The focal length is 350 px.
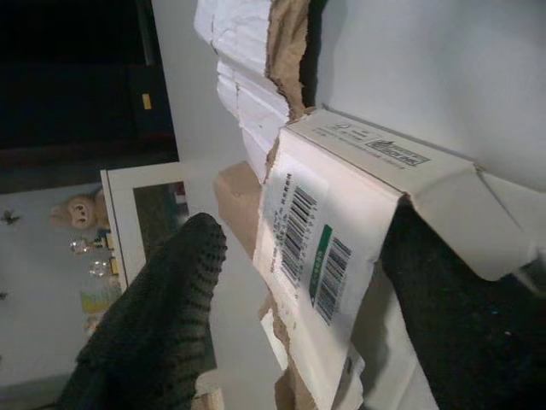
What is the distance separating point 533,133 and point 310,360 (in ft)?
0.335

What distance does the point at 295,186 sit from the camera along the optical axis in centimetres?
12.5

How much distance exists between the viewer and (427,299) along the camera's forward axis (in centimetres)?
7.1

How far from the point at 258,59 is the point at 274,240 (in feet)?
0.231

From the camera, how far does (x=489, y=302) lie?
6.1 cm

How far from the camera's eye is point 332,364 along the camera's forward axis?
0.113 metres

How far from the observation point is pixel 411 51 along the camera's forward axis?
0.086m

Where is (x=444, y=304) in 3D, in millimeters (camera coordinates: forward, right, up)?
(67, 33, -19)

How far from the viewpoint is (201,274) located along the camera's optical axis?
82 millimetres

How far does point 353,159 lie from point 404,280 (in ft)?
0.119

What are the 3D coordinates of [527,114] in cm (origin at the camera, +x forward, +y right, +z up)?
(6.6, 4.9, 1.8)

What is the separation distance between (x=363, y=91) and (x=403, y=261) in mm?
54

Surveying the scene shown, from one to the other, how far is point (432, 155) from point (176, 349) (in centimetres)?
7.5

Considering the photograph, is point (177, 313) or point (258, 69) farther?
point (258, 69)

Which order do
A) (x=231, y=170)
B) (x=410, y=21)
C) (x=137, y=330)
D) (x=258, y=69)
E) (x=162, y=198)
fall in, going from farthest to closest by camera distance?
(x=162, y=198) → (x=231, y=170) → (x=258, y=69) → (x=410, y=21) → (x=137, y=330)

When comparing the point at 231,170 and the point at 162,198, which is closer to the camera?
the point at 231,170

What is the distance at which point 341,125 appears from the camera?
117 millimetres

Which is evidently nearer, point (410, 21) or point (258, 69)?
point (410, 21)

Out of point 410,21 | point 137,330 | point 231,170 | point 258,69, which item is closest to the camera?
point 137,330

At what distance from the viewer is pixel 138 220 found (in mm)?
1010

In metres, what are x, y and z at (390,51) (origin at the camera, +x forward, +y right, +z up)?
(0.092, 0.031, 0.041)

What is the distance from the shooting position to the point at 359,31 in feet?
0.334

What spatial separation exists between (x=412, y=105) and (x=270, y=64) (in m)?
0.055
